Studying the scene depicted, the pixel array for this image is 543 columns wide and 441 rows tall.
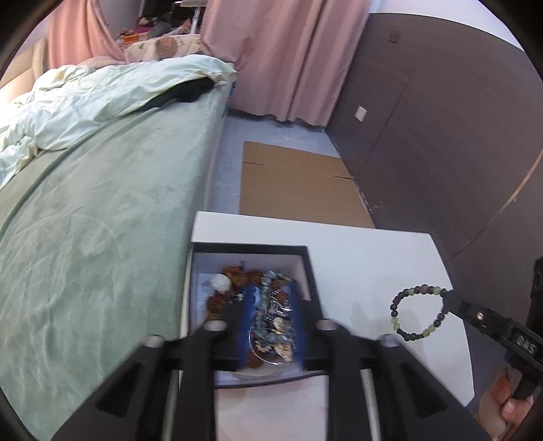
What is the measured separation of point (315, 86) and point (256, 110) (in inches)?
19.33

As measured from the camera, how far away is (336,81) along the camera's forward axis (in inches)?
47.65

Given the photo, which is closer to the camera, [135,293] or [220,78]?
[135,293]

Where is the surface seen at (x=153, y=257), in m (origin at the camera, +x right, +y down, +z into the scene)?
(-0.138, 0.029, 0.216)

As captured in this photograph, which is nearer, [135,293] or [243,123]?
[135,293]

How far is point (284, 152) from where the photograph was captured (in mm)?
1251

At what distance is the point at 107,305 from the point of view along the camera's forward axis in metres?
0.162

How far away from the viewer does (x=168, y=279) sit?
209 millimetres

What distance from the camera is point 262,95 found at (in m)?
1.292

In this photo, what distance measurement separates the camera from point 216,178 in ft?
3.221

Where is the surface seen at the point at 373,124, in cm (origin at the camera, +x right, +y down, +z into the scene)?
(59.9, -63.8, 100.4)

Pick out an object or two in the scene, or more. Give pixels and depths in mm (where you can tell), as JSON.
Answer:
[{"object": "beaded bracelet", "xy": [417, 312]}, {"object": "black box", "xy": [307, 271], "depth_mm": 185}, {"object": "bed", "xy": [101, 220], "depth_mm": 218}, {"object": "white table", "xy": [373, 264], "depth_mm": 278}]

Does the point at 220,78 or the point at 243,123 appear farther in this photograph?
the point at 243,123

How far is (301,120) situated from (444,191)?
4.614 ft

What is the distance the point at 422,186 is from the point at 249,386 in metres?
0.935

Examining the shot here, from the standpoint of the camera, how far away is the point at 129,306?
0.564 ft

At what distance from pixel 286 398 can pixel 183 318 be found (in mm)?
130

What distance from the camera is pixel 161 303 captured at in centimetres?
19.0
